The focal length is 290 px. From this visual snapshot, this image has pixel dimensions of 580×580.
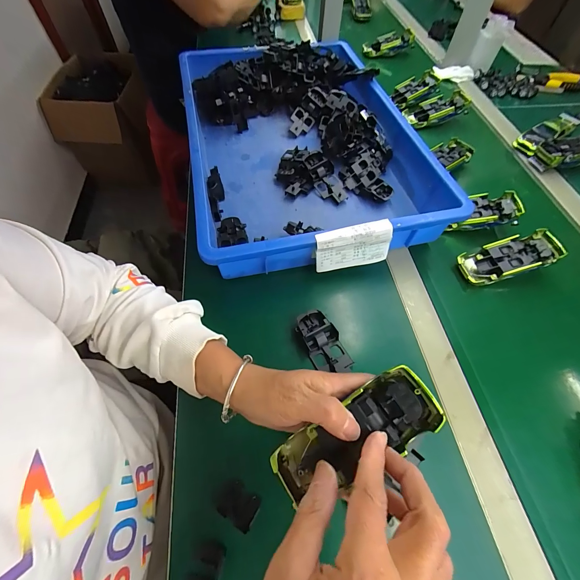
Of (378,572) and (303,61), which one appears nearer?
(378,572)

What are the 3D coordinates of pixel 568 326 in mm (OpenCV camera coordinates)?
(397, 52, 408)

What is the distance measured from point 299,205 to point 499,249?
0.310 meters

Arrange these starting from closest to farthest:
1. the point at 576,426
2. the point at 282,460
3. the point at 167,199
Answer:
the point at 282,460 → the point at 576,426 → the point at 167,199

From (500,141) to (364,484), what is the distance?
752mm

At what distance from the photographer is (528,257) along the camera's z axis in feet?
1.351

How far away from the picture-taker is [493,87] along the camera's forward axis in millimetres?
708

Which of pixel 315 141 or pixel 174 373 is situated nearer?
pixel 174 373

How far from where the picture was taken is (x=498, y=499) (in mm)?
286

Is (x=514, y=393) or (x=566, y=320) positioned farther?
(x=566, y=320)

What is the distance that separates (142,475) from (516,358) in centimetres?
48.2

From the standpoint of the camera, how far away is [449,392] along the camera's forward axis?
13.33 inches

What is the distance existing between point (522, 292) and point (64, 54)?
2.123 m

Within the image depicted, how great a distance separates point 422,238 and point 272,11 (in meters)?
0.970

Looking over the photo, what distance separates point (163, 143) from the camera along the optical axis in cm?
105.2

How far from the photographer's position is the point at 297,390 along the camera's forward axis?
22.0cm

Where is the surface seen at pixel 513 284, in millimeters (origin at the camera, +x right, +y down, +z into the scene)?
(342, -9, 437)

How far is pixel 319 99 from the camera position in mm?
575

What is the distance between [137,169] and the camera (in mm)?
1384

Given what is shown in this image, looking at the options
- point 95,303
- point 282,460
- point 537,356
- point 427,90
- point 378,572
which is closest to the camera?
point 378,572

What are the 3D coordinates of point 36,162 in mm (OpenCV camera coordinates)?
(-1205, -603, 1359)

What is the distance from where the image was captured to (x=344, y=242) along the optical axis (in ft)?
1.190

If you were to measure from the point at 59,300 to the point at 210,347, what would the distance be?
131mm
